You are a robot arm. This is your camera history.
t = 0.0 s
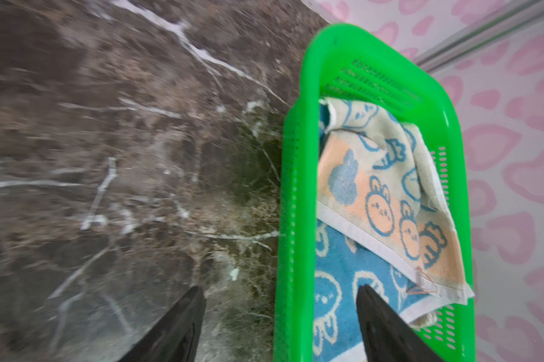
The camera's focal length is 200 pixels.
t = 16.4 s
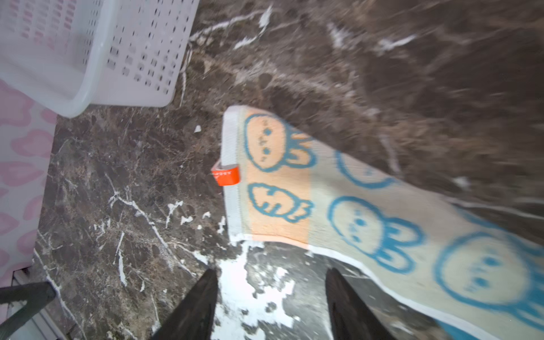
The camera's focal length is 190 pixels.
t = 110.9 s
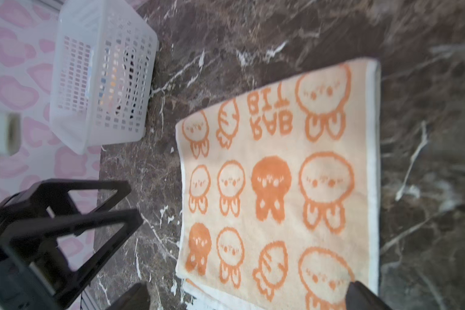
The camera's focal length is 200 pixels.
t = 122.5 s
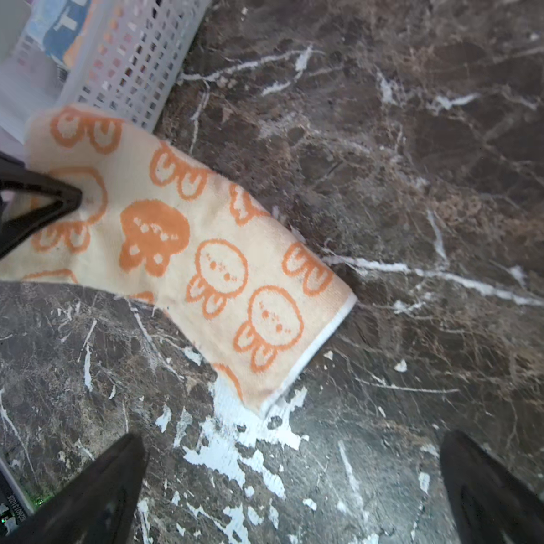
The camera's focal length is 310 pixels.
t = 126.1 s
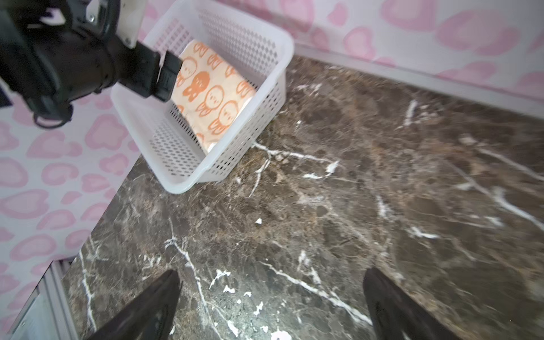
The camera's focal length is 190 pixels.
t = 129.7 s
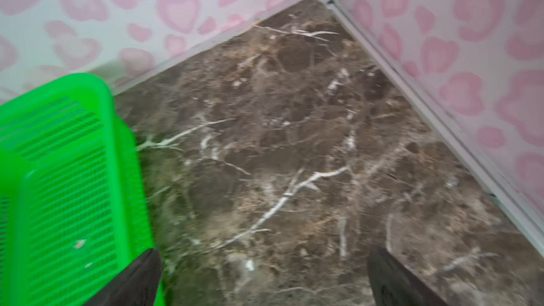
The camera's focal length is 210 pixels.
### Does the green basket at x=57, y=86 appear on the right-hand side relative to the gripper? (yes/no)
No

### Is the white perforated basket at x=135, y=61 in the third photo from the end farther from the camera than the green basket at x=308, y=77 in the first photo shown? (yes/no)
Yes

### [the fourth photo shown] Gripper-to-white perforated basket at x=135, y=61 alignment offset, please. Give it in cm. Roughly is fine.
Left: 14 cm / up: 12 cm

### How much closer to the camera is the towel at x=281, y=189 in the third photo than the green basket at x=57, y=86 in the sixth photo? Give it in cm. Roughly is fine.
8 cm

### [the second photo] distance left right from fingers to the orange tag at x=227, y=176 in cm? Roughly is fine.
Left: 4 cm

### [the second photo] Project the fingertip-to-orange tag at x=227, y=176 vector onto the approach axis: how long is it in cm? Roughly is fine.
About 9 cm

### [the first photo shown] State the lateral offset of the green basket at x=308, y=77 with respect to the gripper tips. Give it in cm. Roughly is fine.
Right: 2 cm

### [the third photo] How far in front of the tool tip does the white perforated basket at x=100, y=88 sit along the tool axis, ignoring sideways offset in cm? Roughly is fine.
About 28 cm

